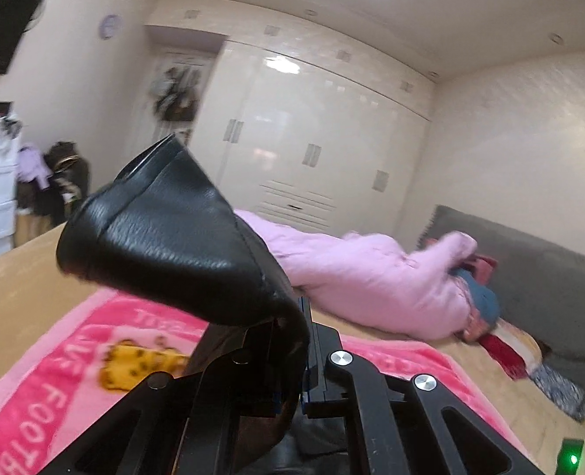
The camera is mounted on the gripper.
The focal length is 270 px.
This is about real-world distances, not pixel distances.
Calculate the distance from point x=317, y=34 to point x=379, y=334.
278.7 cm

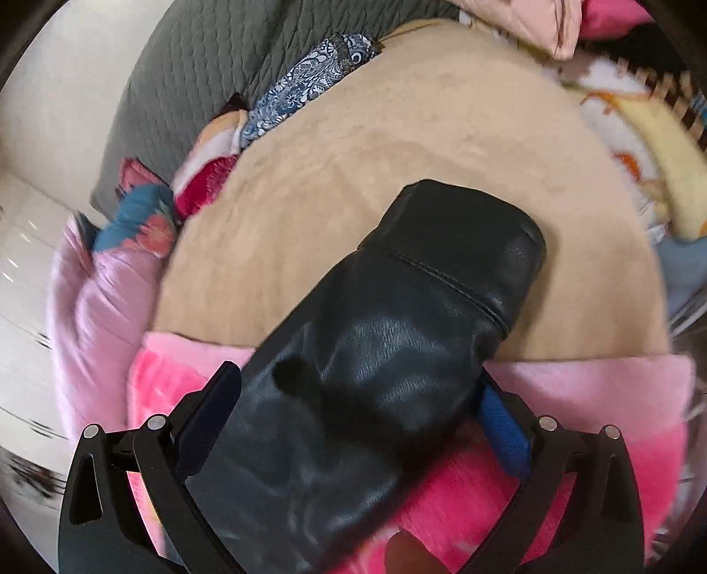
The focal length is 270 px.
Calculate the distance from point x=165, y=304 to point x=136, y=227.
32.4 cm

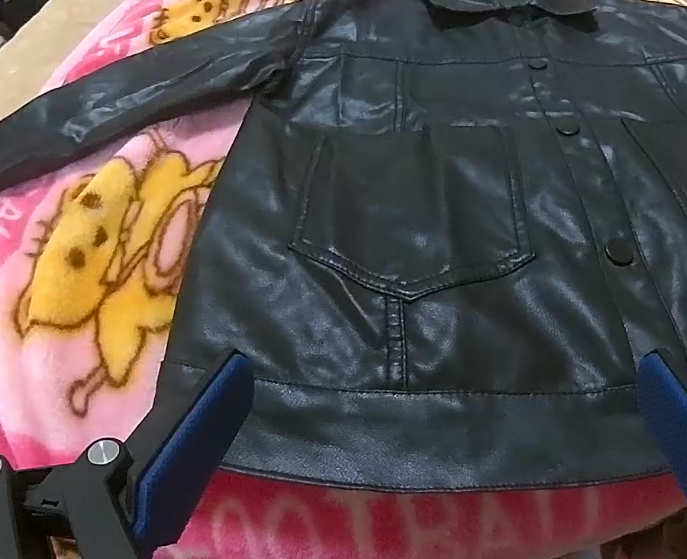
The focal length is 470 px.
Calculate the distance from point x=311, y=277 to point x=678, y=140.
26.8 cm

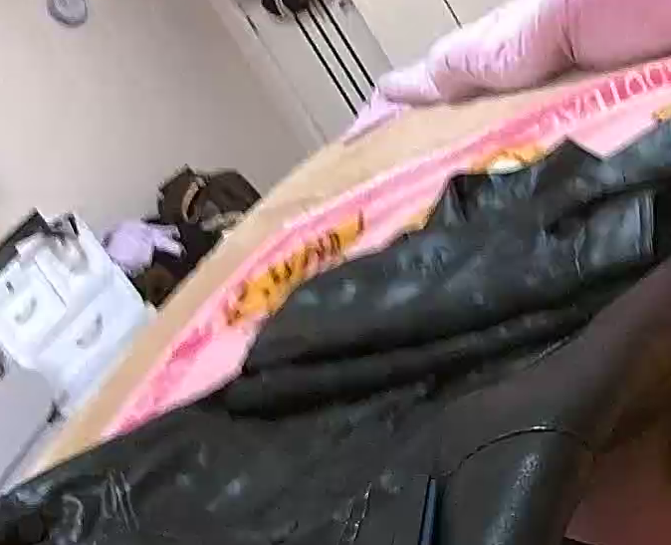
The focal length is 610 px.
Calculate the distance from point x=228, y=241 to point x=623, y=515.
138.7 cm

